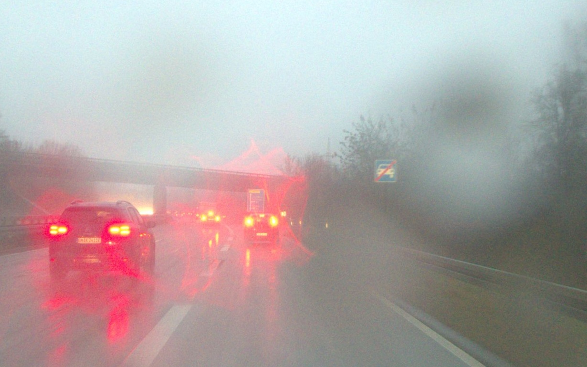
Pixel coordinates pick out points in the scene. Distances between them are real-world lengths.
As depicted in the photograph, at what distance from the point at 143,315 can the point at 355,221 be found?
28.1 feet

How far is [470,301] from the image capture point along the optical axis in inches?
495

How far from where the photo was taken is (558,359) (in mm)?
8001

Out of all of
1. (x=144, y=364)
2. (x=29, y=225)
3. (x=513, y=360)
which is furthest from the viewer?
(x=29, y=225)

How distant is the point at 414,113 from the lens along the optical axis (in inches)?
860

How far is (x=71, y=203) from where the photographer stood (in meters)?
14.7

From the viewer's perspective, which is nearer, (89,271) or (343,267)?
(89,271)

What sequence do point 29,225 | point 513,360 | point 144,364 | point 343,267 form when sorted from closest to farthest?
point 144,364 → point 513,360 → point 29,225 → point 343,267

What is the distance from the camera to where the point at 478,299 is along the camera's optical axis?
42.2 feet

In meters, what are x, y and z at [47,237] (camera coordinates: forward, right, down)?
(14.55, -4.67, 0.98)

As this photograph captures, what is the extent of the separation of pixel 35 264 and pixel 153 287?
231cm

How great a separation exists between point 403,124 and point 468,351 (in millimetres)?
13634

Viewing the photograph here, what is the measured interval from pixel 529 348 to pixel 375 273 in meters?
13.3

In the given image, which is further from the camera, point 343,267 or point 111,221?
point 343,267

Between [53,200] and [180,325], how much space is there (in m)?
5.55

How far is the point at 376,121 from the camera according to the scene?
21977mm

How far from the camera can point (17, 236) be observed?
14481mm

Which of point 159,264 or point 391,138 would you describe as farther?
point 391,138

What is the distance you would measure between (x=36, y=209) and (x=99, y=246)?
1346 millimetres

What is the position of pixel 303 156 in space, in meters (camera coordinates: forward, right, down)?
(22.07, 0.29, -0.73)

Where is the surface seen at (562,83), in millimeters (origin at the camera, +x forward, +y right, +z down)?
(23206, 8036, -2826)

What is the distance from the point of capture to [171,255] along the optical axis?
15.0 meters

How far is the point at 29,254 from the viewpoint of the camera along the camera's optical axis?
14703 millimetres
